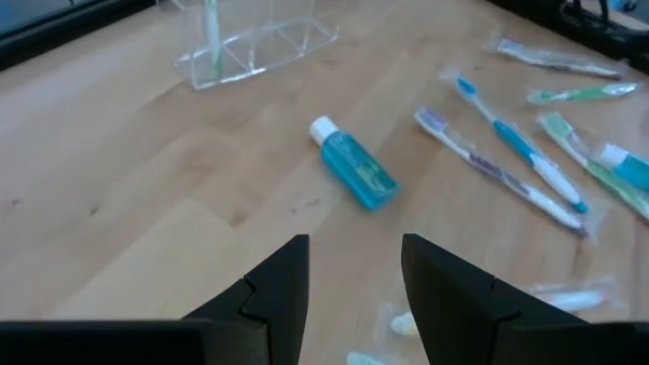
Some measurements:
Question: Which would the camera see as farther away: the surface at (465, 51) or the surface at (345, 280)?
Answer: The surface at (465, 51)

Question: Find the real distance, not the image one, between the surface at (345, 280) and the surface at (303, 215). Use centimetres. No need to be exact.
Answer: ~6cm

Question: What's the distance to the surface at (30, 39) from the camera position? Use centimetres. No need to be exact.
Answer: ~30cm

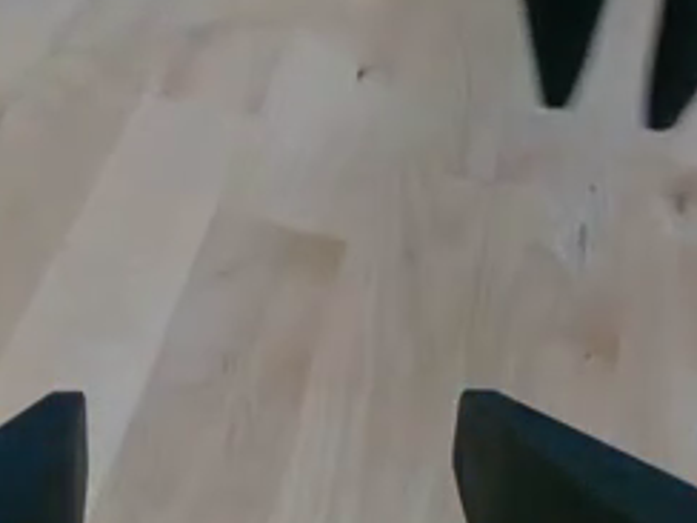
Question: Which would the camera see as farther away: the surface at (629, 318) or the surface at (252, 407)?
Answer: The surface at (629, 318)

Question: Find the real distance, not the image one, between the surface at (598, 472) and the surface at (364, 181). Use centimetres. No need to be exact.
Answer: ~27cm

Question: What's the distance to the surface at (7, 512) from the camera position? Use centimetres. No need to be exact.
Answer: ~7cm

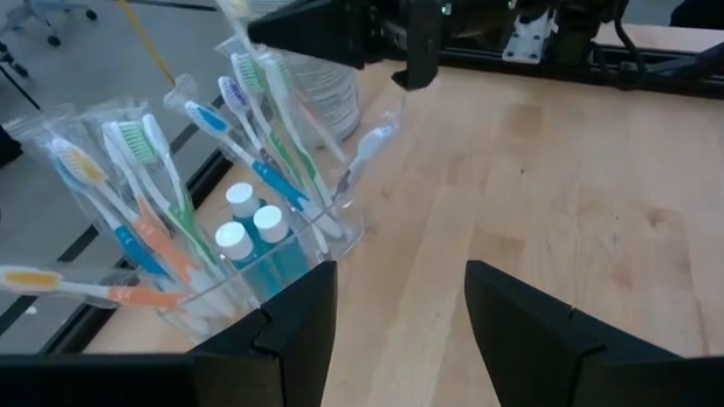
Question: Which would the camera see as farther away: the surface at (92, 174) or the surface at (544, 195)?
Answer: The surface at (544, 195)

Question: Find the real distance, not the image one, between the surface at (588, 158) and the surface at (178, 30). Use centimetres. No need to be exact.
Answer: ~299cm

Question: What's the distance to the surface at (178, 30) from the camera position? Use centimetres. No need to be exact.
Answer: ~268cm

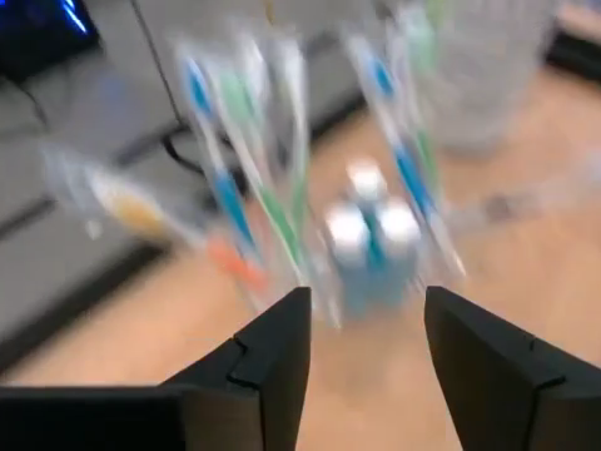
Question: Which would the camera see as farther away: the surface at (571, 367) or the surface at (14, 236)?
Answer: The surface at (14, 236)

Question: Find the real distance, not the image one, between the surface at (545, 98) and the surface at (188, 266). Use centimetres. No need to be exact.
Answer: ~43cm

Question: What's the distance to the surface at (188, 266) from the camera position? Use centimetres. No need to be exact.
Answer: ~34cm

